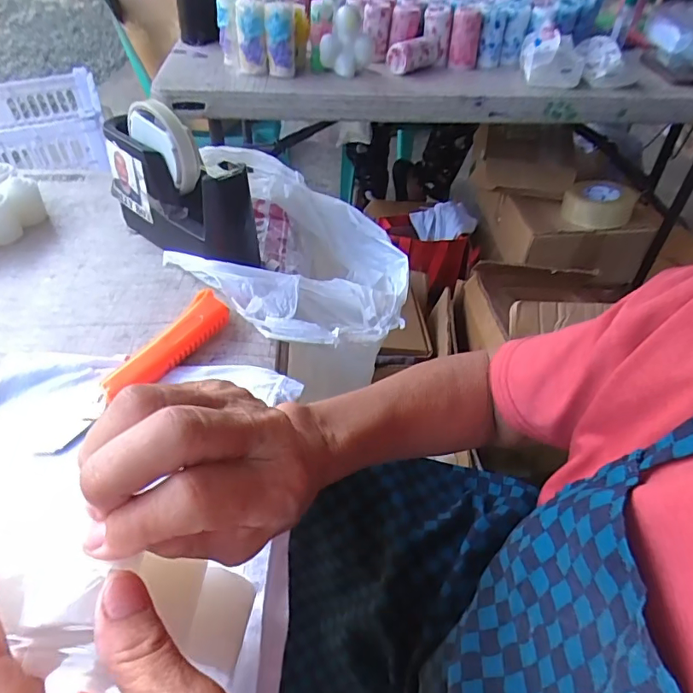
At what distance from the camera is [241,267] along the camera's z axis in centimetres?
45.7

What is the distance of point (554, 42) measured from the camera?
2.821 ft

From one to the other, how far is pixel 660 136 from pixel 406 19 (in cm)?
135.9

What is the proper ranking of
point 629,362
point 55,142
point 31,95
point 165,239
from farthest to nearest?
point 31,95 → point 55,142 → point 165,239 → point 629,362

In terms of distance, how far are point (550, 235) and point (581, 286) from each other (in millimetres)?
180

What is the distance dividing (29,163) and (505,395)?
2.822ft

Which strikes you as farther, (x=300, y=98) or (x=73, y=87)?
(x=73, y=87)

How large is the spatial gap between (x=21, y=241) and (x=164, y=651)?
0.515 m

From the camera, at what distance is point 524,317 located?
2.725 ft

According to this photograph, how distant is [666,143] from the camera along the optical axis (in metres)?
1.779

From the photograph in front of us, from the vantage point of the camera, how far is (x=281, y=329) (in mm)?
427

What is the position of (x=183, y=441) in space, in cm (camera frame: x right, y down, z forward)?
(-5.3, 3.1, 16.0)

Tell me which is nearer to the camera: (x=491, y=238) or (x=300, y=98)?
(x=300, y=98)

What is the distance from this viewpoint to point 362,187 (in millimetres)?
1651

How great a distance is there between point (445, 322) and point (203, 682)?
36.84 inches

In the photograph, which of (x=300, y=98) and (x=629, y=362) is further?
(x=300, y=98)

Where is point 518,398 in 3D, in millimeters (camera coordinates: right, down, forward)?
(115, 34, 332)

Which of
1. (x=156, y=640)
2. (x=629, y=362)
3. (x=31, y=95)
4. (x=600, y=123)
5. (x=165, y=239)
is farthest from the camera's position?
(x=31, y=95)

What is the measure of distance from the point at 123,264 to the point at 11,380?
0.171 metres

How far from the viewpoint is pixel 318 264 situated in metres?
0.595

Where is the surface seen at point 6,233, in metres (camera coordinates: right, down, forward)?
(-0.357, -0.119, 0.522)

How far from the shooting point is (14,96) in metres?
1.020

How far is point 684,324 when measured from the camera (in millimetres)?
234
